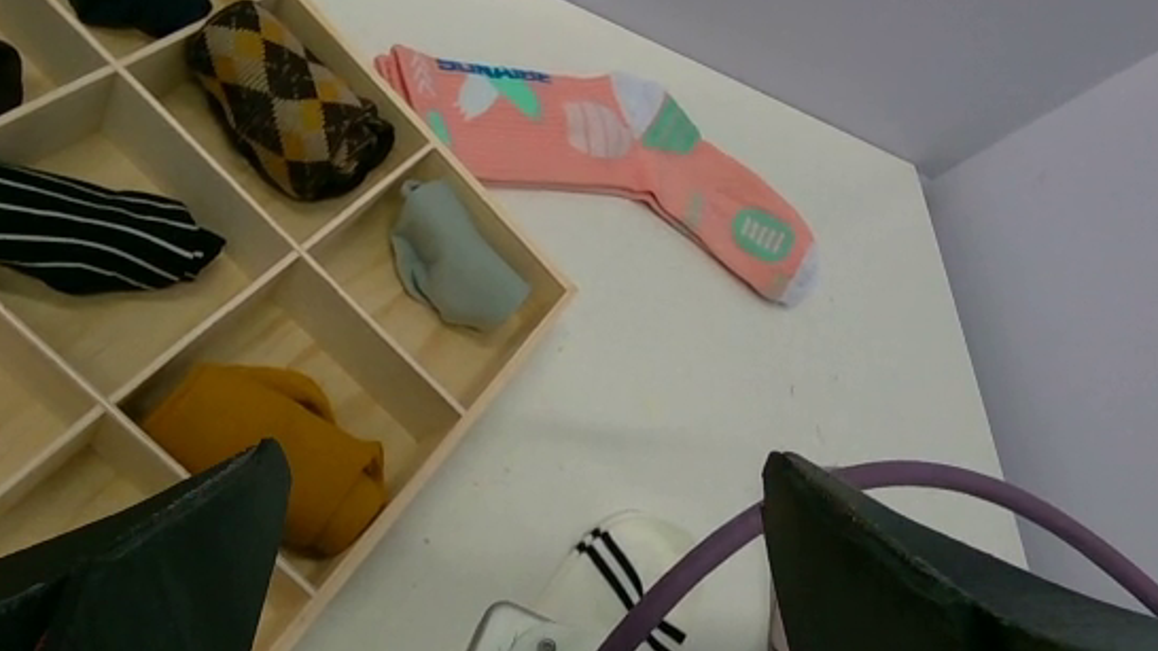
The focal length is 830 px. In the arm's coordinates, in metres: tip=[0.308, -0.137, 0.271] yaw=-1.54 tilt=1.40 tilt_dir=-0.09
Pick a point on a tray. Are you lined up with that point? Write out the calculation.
Tray: pixel (495, 219)
Going straight down, the gripper lands at: (176, 641)
Gap right in the image ~ 0.107 m
Gap up in the image ~ 0.227 m
Image right, in the arm's axes = (cos(yaw), sin(yaw)) = (cos(-1.54), sin(-1.54)) = (0.031, -1.000)
Image up, in the arm's axes = (-sin(yaw), cos(yaw)) = (1.000, 0.031)
Move = gap right * image right + gap up * image up = 0.107 * (0.031, -1.000) + 0.227 * (1.000, 0.031) = (0.230, -0.100) m
Goal = tip + move = (0.308, -0.137) + (0.230, -0.100) = (0.538, -0.237) m
Length of the move = sqrt(0.230**2 + (-0.100)**2) = 0.251 m
Lined up (within 0.02 m)? 0.251 >= 0.02, so no
